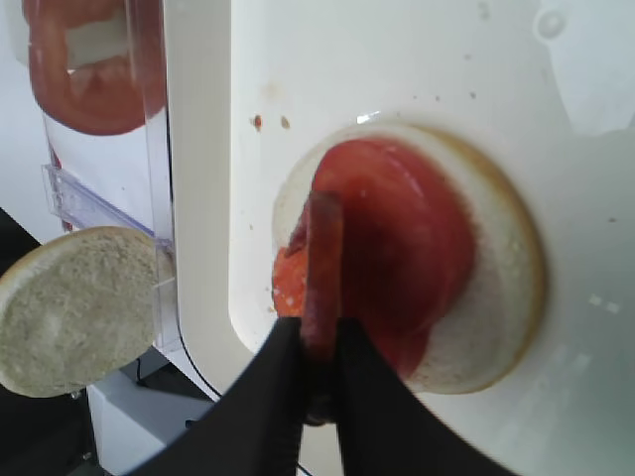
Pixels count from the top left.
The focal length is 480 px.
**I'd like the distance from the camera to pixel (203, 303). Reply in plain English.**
Somewhere near 23.7 cm.

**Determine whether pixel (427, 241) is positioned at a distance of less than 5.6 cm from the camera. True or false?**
false

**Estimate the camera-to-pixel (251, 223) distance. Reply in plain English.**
Looks like 21.5 cm.

